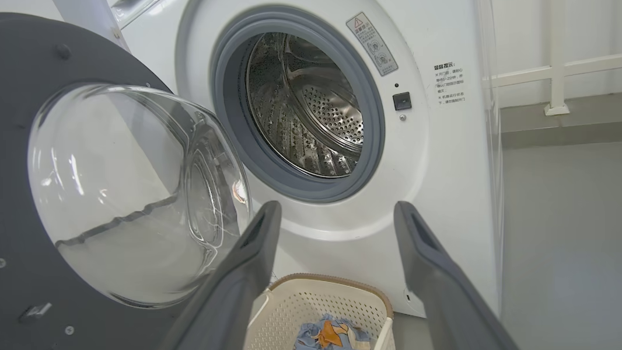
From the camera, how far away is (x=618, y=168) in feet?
2.307

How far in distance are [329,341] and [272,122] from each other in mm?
423

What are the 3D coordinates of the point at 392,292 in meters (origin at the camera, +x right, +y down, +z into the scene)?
(0.153, 0.219, 0.539)

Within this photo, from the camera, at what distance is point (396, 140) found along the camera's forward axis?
385 mm

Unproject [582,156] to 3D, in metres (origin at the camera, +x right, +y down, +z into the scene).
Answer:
(0.814, -0.053, 0.797)

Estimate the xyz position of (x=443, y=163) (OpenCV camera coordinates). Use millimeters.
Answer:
(166, -14, 350)

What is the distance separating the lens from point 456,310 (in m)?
0.063

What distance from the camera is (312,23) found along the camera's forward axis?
13.91 inches

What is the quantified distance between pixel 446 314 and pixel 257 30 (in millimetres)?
418

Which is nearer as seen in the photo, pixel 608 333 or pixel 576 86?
pixel 608 333

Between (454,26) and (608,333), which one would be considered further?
(608,333)

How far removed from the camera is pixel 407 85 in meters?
0.337

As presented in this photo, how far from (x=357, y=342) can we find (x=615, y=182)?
2.515 feet

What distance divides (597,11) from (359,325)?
1.129 m

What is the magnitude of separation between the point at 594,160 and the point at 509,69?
1.321 ft

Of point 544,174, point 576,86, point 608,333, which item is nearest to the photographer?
point 608,333

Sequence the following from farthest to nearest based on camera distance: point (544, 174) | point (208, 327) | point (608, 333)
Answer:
1. point (544, 174)
2. point (608, 333)
3. point (208, 327)

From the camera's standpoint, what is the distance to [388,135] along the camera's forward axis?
1.270ft

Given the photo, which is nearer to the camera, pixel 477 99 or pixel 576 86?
pixel 477 99

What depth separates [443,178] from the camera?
362 millimetres

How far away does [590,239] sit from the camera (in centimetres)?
57.1

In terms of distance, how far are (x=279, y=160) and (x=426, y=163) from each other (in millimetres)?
309

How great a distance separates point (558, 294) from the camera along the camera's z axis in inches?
19.80
